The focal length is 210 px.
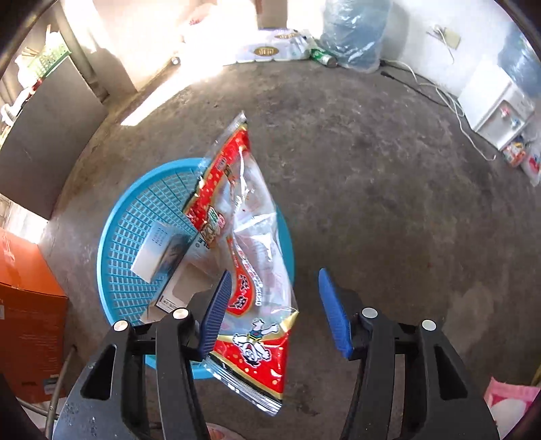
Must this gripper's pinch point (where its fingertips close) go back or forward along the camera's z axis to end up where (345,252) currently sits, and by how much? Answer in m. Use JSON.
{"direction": "forward", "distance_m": 0.281}

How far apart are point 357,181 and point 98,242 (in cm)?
72.2

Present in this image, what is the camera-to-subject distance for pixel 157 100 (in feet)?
2.007

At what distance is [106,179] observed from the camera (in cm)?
50.2

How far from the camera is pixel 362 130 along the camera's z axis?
518 mm

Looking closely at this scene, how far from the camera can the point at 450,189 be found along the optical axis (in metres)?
0.453

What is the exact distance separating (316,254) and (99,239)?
0.594 m

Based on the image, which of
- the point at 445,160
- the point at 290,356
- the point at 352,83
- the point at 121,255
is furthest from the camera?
the point at 352,83

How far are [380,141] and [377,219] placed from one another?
0.806ft

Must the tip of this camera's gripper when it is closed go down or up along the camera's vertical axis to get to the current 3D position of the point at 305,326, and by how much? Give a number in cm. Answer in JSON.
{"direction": "down", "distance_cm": 16.5}

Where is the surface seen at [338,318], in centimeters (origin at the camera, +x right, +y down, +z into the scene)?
(2.8, 4.3, 8.3)

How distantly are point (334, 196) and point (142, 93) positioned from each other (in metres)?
0.921

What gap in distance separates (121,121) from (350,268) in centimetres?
95.2

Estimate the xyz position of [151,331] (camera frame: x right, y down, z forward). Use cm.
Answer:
(-5.1, 4.4, 6.5)

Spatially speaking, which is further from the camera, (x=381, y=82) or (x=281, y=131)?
(x=381, y=82)

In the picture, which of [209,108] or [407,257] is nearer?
[407,257]

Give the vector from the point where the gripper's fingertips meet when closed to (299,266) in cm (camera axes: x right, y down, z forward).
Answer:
(4.5, 5.1, 27.5)

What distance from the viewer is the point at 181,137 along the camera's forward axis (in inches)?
20.84

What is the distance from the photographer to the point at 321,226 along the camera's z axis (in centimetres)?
43.0

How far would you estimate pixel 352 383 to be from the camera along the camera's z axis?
318mm

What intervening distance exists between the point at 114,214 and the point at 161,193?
0.082 metres

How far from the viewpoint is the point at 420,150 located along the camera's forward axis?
0.496 meters

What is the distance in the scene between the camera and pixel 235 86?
1.966 feet

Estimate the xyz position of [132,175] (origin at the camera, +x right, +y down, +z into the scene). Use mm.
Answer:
(-428, -141, 497)

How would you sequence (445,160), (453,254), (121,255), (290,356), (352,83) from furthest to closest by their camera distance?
1. (352,83)
2. (445,160)
3. (453,254)
4. (290,356)
5. (121,255)

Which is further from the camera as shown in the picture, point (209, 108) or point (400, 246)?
point (209, 108)

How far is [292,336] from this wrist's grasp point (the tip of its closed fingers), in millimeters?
298
